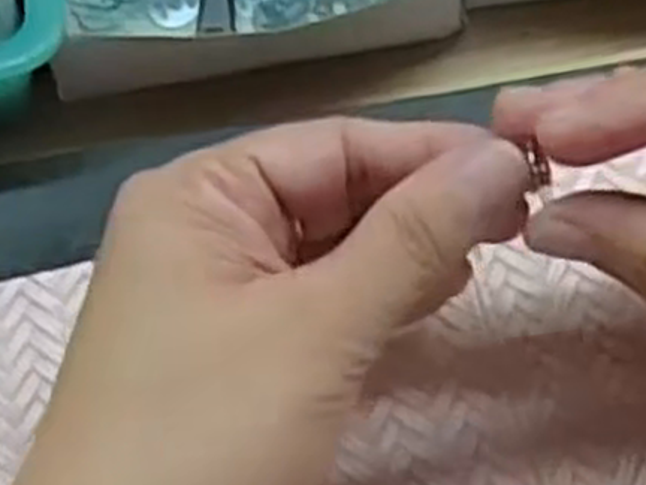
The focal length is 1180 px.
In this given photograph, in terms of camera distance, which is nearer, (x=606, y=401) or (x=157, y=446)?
(x=157, y=446)

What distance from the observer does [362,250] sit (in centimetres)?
23.1

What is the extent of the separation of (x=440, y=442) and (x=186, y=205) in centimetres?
9.4

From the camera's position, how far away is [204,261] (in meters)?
0.228

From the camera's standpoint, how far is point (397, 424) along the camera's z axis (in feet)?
0.950

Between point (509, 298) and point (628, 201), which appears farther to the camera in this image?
point (509, 298)

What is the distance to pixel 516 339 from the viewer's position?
298mm

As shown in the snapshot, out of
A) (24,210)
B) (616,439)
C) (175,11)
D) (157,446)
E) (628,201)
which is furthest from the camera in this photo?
(175,11)

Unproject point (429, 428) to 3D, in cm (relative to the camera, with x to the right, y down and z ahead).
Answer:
(2.6, 4.5, 28.8)

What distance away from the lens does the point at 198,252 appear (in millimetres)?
229

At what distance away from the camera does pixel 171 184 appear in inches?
9.31

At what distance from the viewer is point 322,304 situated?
225mm

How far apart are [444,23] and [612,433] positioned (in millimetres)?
143

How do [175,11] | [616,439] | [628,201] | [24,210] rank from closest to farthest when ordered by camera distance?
[628,201]
[616,439]
[24,210]
[175,11]

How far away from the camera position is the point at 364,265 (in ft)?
0.753

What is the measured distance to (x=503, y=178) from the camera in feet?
0.769

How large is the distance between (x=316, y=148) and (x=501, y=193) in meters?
0.040

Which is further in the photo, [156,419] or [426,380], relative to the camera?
[426,380]

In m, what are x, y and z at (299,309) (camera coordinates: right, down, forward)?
(-0.004, 0.013, 0.224)

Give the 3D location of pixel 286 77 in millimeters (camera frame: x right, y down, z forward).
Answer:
(-12, -52, 373)

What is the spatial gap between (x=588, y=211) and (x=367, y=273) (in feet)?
0.152

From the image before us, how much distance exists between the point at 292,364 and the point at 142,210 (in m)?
0.045

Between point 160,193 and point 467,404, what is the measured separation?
99 millimetres
